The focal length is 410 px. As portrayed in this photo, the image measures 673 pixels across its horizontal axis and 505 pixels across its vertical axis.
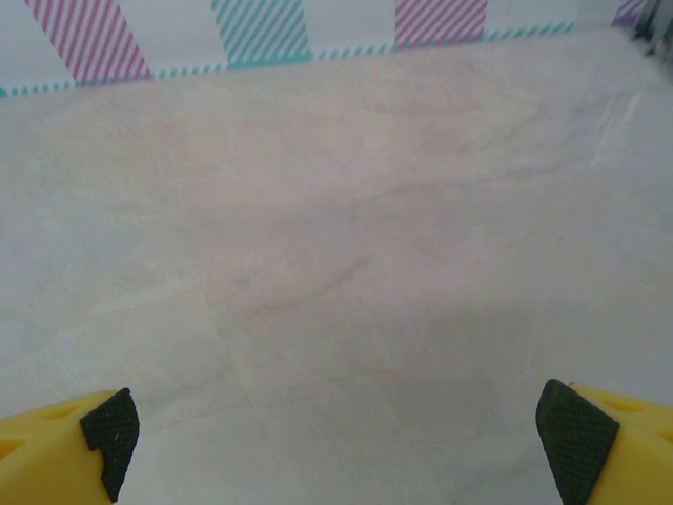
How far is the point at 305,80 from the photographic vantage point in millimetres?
376

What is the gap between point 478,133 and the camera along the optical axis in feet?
0.994

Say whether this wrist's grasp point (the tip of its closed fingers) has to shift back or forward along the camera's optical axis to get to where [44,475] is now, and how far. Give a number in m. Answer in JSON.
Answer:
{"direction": "back", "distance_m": 0.027}

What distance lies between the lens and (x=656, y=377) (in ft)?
0.606

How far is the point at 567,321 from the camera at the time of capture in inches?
8.10

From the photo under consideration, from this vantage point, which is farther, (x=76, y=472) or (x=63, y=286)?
(x=63, y=286)

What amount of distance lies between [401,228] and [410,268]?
0.031m

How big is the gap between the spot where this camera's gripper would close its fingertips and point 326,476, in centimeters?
10.2

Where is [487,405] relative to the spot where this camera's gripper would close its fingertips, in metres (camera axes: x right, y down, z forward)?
(0.069, 0.033, 0.093)

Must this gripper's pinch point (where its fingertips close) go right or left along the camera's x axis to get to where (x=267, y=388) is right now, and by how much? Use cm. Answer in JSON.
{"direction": "left", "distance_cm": 3.3}

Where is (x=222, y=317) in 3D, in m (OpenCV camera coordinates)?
(-0.061, 0.035, 0.231)

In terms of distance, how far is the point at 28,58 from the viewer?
0.429 m

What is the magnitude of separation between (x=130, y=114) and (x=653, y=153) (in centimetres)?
41.5

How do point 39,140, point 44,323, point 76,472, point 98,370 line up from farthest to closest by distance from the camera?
point 39,140
point 44,323
point 98,370
point 76,472

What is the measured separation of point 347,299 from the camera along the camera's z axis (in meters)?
0.229

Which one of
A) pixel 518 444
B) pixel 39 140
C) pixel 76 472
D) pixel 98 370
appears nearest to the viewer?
pixel 76 472

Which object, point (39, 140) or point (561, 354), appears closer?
point (561, 354)

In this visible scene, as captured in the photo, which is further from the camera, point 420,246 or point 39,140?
point 39,140

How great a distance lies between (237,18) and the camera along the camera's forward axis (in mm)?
398

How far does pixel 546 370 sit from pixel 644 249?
9.8 cm

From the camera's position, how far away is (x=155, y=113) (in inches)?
14.66

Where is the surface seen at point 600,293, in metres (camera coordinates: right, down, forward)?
(0.140, 0.020, 0.214)

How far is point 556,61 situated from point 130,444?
16.05 inches

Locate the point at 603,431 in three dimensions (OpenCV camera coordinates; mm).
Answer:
(48, 31, 72)

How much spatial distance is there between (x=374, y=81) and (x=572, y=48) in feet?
0.576

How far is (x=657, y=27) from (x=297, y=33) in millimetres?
335

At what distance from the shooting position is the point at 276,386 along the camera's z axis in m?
0.203
